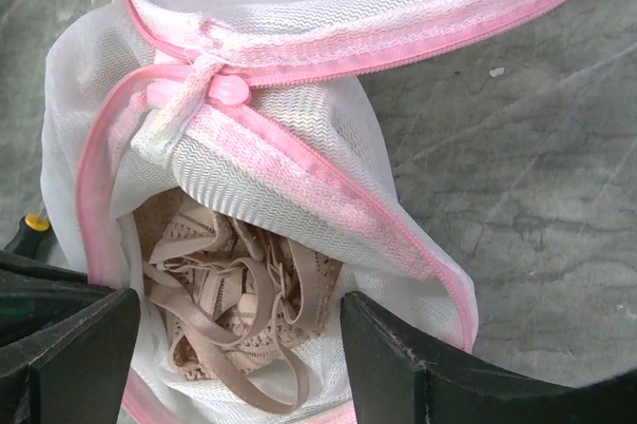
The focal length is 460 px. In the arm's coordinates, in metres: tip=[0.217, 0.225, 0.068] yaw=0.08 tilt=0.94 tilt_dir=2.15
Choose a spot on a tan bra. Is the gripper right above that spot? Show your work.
Tan bra: pixel (240, 285)
Going straight down, the gripper lands at: (271, 292)
Error right in the image ≈ -0.017 m
Error up in the image ≈ 0.000 m
Image right, in the arm's axes = (cos(yaw), sin(yaw)) = (cos(0.08), sin(0.08)) = (0.997, 0.080)
Image up, in the arm's axes = (-sin(yaw), cos(yaw)) = (-0.080, 0.997)
Move = error right * image right + error up * image up = -0.017 * (0.997, 0.080) + 0.000 * (-0.080, 0.997) = (-0.017, -0.001) m
Target = tip + move = (0.217, 0.225) + (-0.017, -0.001) = (0.200, 0.224) m
Length of the move = sqrt((-0.017)^2 + (-0.001)^2) = 0.017 m
Lined up (within 0.02 m)? 0.017 < 0.02, so yes
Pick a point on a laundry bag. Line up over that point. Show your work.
Laundry bag: pixel (225, 209)
Going straight down, the gripper lands at: (271, 292)
Error right in the image ≈ 0.003 m
Error up in the image ≈ 0.030 m
Image right, in the arm's axes = (cos(yaw), sin(yaw)) = (cos(0.08), sin(0.08)) = (0.997, 0.080)
Image up, in the arm's axes = (-sin(yaw), cos(yaw)) = (-0.080, 0.997)
Move = error right * image right + error up * image up = 0.003 * (0.997, 0.080) + 0.030 * (-0.080, 0.997) = (0.001, 0.030) m
Target = tip + move = (0.217, 0.225) + (0.001, 0.030) = (0.218, 0.255) m
Length of the move = sqrt(0.001^2 + 0.030^2) = 0.030 m
Already lined up (within 0.02 m)? 0.030 >= 0.02, so no
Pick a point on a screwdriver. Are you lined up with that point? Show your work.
Screwdriver: pixel (30, 234)
Going straight down, the gripper lands at: (271, 292)
Error right in the image ≈ -0.184 m
Error up in the image ≈ 0.015 m
Image right, in the arm's axes = (cos(yaw), sin(yaw)) = (cos(0.08), sin(0.08)) = (0.997, 0.080)
Image up, in the arm's axes = (-sin(yaw), cos(yaw)) = (-0.080, 0.997)
Move = error right * image right + error up * image up = -0.184 * (0.997, 0.080) + 0.015 * (-0.080, 0.997) = (-0.185, 0.000) m
Target = tip + move = (0.217, 0.225) + (-0.185, 0.000) = (0.032, 0.225) m
Length of the move = sqrt((-0.185)^2 + 0.000^2) = 0.185 m
Lined up (within 0.02 m)? 0.185 >= 0.02, so no
